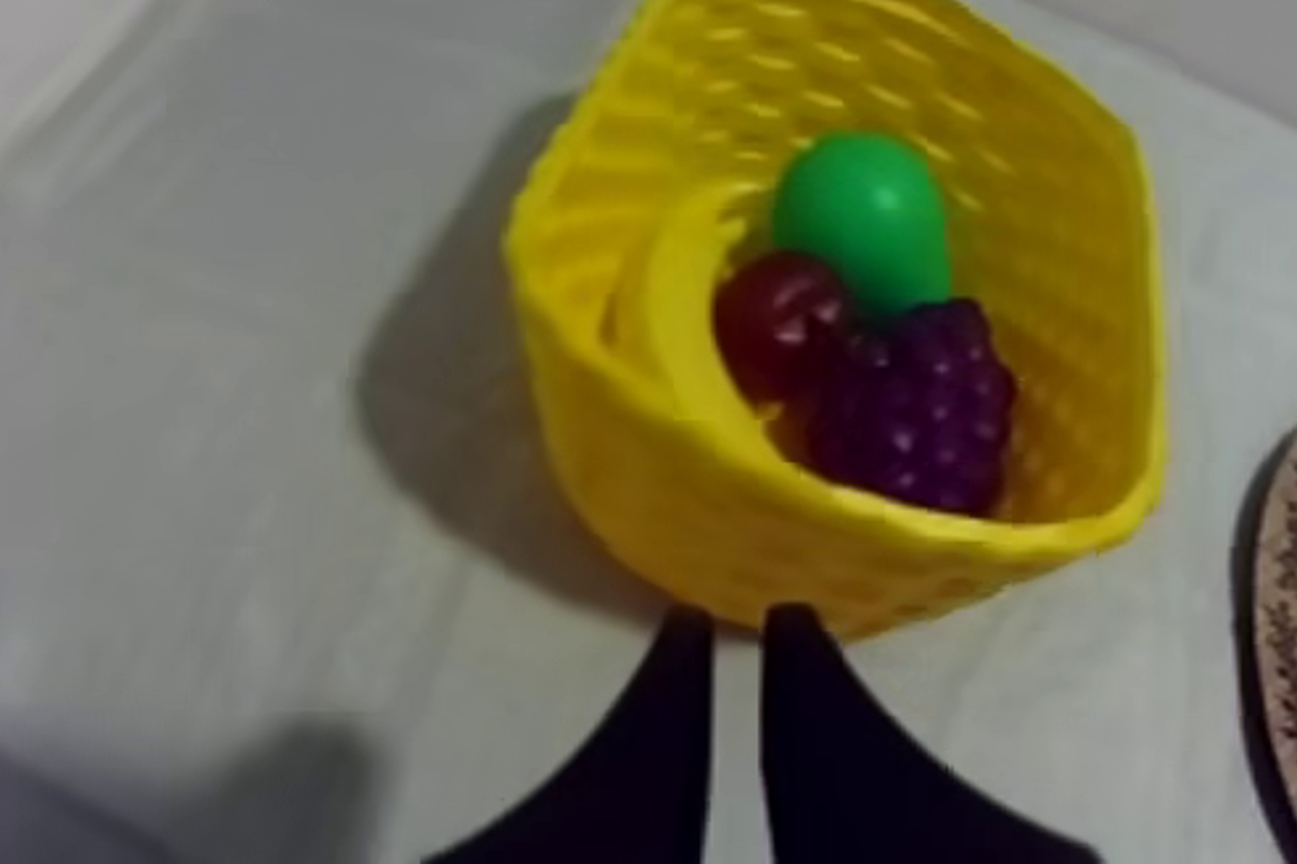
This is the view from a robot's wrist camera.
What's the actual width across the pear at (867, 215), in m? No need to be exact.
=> 0.07 m
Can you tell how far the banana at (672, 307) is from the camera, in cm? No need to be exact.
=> 35 cm
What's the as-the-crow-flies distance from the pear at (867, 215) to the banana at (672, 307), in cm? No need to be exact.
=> 8 cm
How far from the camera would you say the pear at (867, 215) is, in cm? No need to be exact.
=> 36 cm
